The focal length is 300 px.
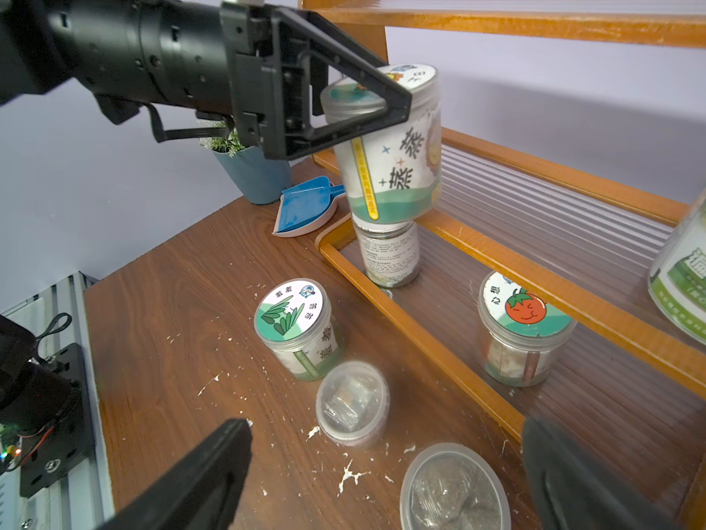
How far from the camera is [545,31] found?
0.154m

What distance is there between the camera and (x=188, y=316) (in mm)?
487

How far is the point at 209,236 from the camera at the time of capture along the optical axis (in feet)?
2.042

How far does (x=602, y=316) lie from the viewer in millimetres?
184

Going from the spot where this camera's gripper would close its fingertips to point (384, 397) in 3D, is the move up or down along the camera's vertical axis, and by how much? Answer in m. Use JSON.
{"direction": "down", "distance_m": 0.066}

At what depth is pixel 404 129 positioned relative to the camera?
0.640 feet

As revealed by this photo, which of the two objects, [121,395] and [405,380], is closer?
[405,380]

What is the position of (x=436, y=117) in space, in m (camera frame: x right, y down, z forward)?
(0.059, -0.096, 0.205)

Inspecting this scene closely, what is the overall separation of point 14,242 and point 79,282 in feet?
0.354

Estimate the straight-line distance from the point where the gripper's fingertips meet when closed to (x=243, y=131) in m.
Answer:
0.166

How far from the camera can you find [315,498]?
293 mm

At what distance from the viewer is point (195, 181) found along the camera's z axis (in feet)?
2.199

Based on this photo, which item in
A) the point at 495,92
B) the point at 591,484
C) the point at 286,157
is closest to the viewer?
the point at 591,484

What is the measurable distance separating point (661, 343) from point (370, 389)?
0.713 feet

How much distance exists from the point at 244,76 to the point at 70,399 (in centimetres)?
47.5

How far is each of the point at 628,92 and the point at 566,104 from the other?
0.247ft

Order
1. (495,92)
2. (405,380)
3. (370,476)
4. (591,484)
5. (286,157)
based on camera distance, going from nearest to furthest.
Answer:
(591,484) → (286,157) → (370,476) → (405,380) → (495,92)

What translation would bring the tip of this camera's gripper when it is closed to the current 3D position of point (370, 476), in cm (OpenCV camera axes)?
(1.3, 14.6, 20.0)

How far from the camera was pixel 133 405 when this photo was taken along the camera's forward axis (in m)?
0.402

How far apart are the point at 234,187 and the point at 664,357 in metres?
0.761

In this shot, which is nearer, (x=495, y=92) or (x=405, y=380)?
(x=405, y=380)

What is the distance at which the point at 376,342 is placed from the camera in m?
0.389

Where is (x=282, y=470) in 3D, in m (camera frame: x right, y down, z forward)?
(-0.073, 0.201, 0.316)

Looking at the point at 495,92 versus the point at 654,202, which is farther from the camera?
the point at 495,92

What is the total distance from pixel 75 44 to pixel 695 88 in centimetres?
59.5

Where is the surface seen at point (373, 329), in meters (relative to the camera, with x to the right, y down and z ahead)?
(0.030, 0.081, 0.403)

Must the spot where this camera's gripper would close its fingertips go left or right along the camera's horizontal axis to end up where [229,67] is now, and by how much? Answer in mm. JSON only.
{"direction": "left", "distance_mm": 72}
